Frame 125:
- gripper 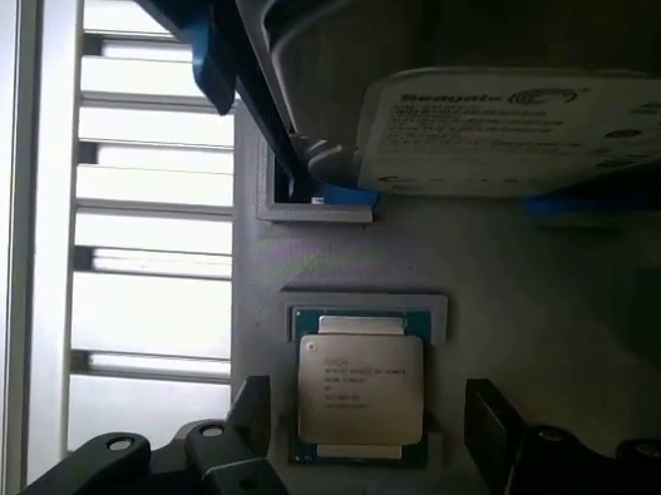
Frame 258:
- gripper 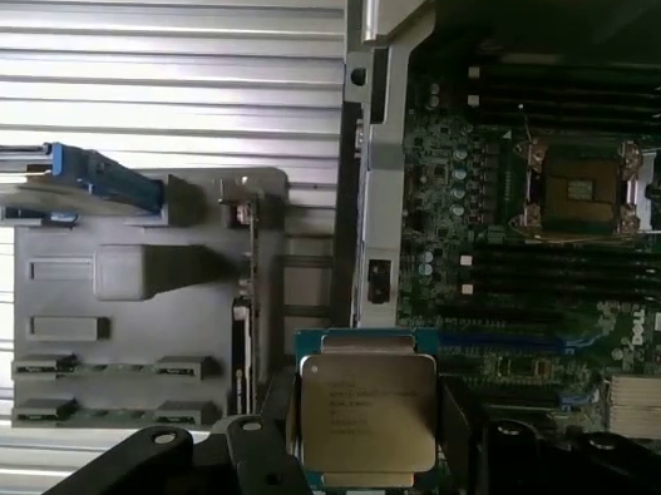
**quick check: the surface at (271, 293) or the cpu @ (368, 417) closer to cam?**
cpu @ (368, 417)

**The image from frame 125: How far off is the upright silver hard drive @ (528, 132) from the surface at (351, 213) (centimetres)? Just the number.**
6.6

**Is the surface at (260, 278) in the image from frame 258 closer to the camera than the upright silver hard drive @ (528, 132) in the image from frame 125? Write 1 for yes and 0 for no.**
0

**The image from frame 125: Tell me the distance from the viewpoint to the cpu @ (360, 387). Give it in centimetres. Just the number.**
16.5

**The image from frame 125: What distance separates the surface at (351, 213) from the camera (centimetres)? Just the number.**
13.9

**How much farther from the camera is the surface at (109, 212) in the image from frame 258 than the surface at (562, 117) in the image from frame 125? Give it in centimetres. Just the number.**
29.4

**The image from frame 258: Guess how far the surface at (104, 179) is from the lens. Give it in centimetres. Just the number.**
26.9

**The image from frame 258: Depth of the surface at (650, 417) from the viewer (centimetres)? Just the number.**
36.5

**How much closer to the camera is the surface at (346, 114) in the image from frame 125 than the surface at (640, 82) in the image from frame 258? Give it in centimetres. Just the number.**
29.7

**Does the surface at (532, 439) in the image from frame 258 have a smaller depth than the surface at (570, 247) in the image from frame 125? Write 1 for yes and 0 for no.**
1

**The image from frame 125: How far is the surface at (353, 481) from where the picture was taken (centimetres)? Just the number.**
17.8

